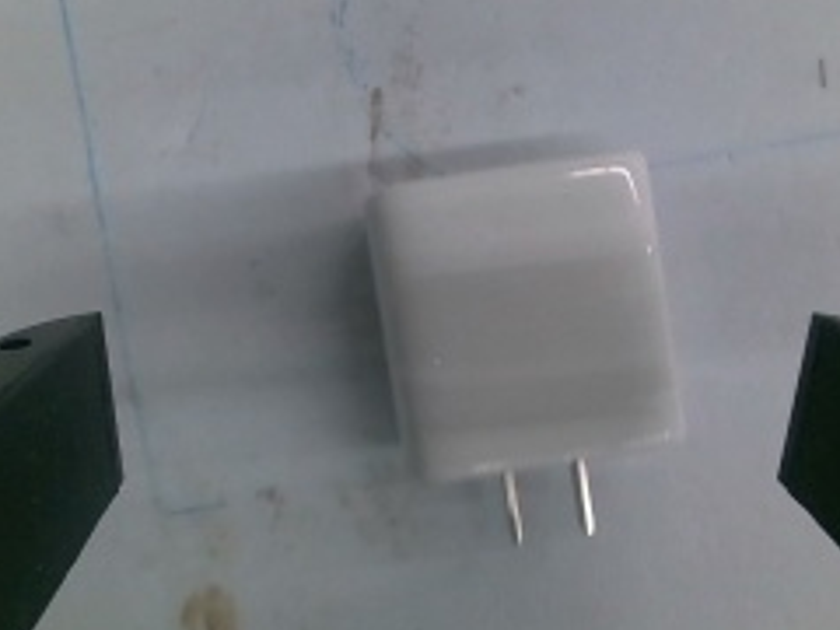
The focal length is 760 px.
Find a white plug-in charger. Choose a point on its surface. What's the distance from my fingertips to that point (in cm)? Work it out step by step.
Where the fingertips would meet: pixel (450, 382), depth ≈ 11.2 cm
White plug-in charger: pixel (512, 246), depth ≈ 13.2 cm
Forward = object depth - fingertip depth = 13.2 - 11.2 = 2.0 cm
Right of the fingertips ≈ 1.3 cm
Down from the fingertips ≈ -2.3 cm
Distance = sqrt(forward^2 + right^2 + down^2) = sqrt(2.0^2 + 1.3^2 + (-2.3)^2) = 3.3 cm
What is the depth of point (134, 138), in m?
0.15
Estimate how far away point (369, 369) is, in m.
0.15
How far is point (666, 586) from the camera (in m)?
0.15
